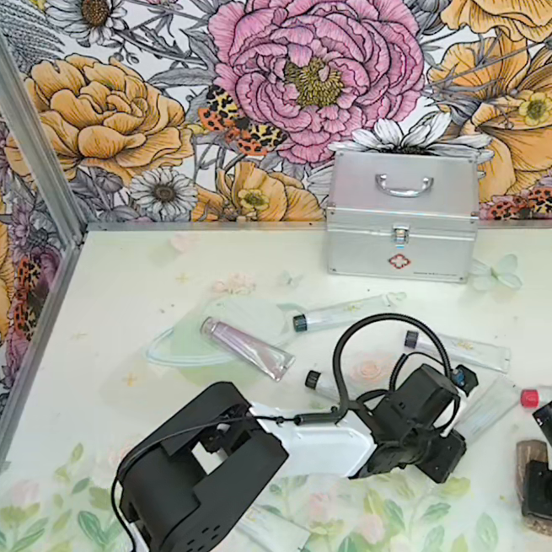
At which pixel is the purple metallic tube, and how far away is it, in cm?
(264, 357), 104.0 cm
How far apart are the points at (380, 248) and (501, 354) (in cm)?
26.8
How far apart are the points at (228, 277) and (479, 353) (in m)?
0.463
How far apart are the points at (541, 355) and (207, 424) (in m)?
0.669
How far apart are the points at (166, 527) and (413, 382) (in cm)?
34.2
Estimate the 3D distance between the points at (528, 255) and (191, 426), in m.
0.827
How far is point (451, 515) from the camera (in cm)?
88.5
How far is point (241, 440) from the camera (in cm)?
55.4
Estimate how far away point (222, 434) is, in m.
0.564
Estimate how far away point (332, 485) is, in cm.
91.4
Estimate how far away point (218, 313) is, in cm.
111.2
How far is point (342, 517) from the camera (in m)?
0.879
